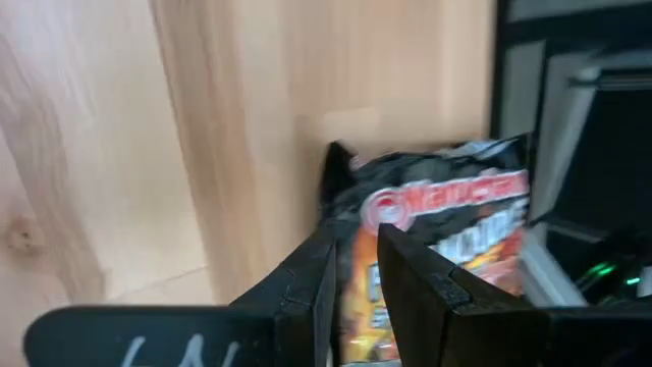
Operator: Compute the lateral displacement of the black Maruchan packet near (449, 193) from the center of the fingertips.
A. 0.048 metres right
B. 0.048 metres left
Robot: A
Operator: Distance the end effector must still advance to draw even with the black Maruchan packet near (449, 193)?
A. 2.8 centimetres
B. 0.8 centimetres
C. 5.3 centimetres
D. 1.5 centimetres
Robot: C
